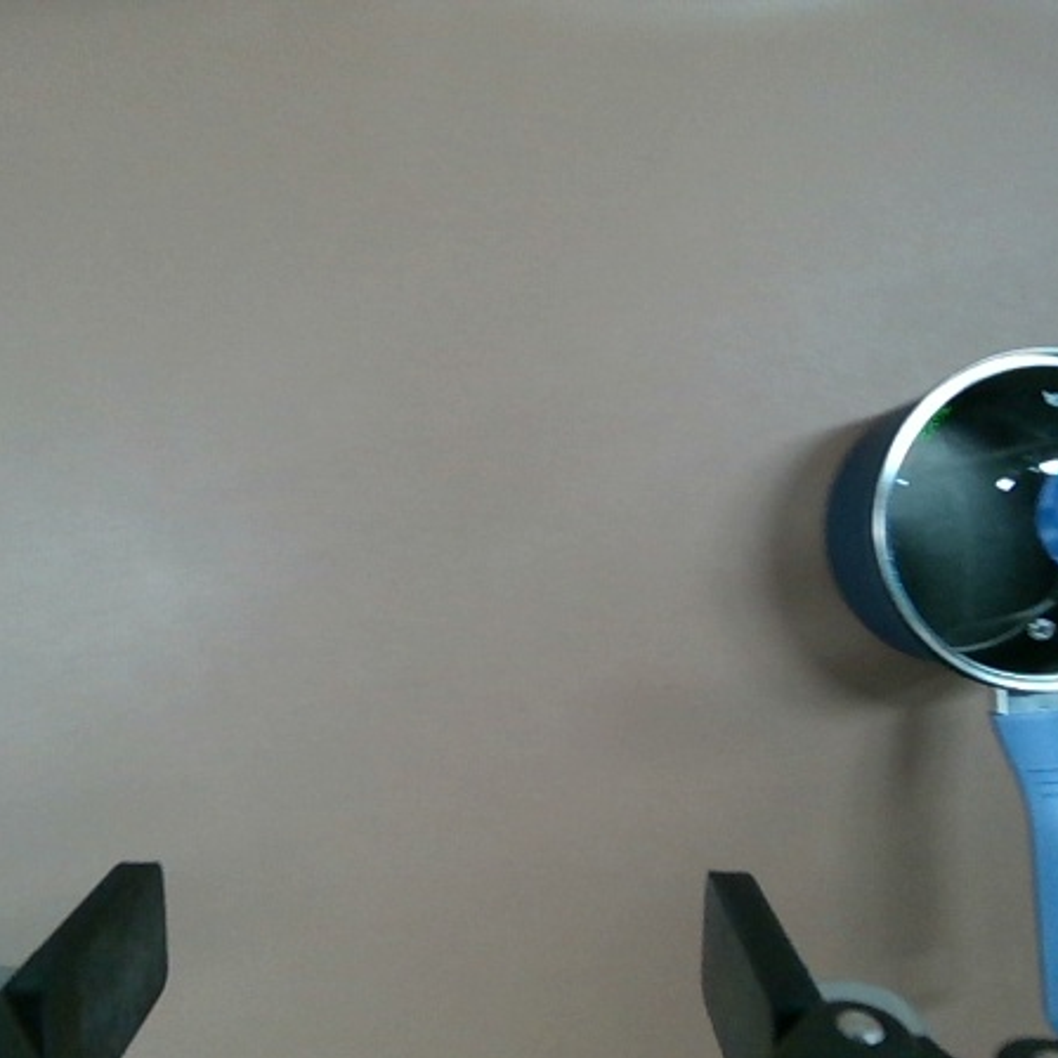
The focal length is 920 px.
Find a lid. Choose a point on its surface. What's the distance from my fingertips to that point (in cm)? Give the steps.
Where the fingertips would meet: at (436, 923), depth: about 16.4 cm
Lid: at (1045, 497), depth: about 40.5 cm
Ahead = object depth - fingertip depth = 40.5 - 16.4 = 24.1 cm
Right of the fingertips: about 25.6 cm
Down from the fingertips: about -9.8 cm
Total distance = sqrt(ahead^2 + right^2 + down^2) = sqrt(24.1^2 + 25.6^2 + (-9.8)^2) = 36.5 cm
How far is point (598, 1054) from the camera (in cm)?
54.5
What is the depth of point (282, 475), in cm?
53.8
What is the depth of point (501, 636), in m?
0.540
